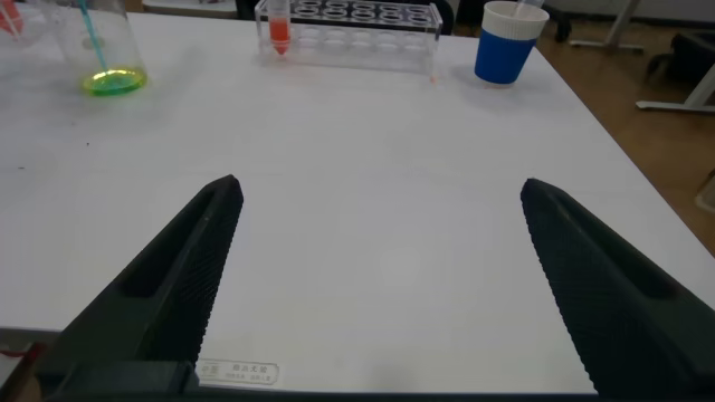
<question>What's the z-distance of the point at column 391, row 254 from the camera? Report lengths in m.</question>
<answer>0.277 metres</answer>
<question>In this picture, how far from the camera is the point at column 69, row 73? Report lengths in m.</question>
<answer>0.454 metres</answer>
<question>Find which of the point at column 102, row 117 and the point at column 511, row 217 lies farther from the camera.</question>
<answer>the point at column 102, row 117</answer>
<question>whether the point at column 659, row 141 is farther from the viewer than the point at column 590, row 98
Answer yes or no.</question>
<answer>no</answer>
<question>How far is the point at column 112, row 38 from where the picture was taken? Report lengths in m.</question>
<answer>0.385 metres</answer>
